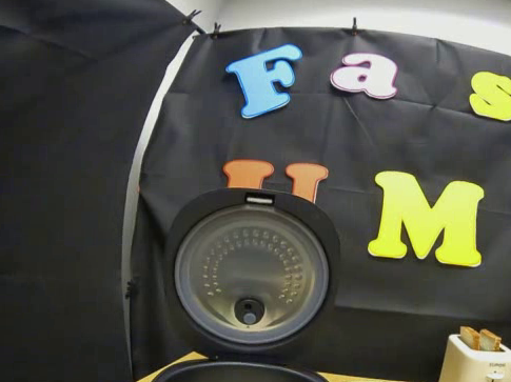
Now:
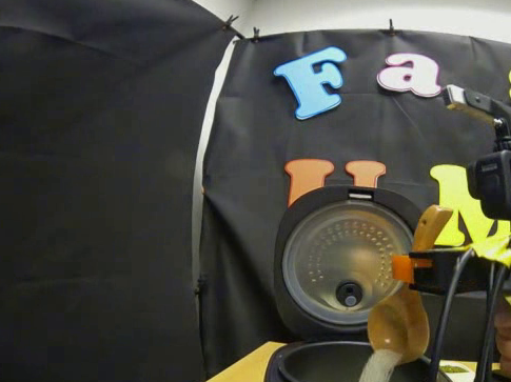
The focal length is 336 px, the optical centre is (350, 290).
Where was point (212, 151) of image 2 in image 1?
[152, 148]
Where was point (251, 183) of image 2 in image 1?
[187, 183]
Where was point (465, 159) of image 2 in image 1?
[414, 166]
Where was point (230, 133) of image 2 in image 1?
[173, 130]
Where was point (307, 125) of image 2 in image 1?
[252, 125]
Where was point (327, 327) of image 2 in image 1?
[223, 345]
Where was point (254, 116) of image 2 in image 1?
[200, 113]
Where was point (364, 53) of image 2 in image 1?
[321, 51]
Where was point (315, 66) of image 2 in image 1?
[268, 64]
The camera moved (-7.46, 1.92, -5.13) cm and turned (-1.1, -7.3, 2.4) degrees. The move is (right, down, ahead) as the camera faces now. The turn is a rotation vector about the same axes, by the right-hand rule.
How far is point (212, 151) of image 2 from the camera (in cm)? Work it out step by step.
Match in image 1: (152, 148)
Lens distortion: too large to triangulate
Estimated depth ≈ 95.5 cm
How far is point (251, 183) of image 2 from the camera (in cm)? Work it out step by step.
Match in image 1: (187, 183)
Lens distortion: too large to triangulate
Estimated depth ≈ 97.1 cm
